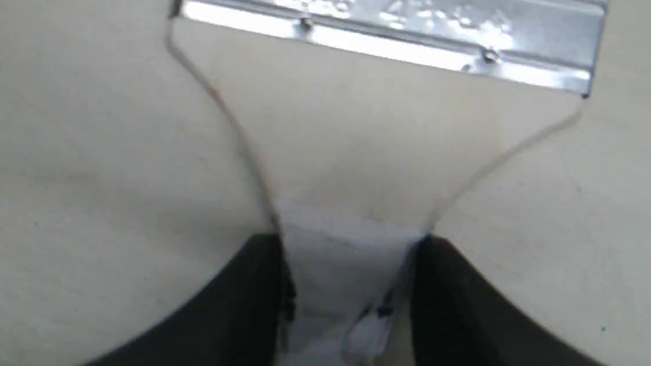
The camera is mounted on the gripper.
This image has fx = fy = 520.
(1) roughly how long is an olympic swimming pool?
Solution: an olympic swimming pool is 50 metres long.
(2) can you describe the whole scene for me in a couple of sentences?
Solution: two dark gripper fingers at the bottom are around the narrow part of a pale handle, which looks like it belongs to a wide flat paintbrush. the handle flares out toward a shiny silver metal band with small nails in it at the top. it's all over a plain, pale surface, and the picture is a bit blurry.
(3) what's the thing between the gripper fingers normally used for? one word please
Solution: painting
(4) Report the depth value at the spot at pixel <391, 203>. No need to be exact.
Solution: About 11 centimeters
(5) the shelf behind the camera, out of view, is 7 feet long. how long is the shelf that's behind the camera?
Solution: 7 feet long
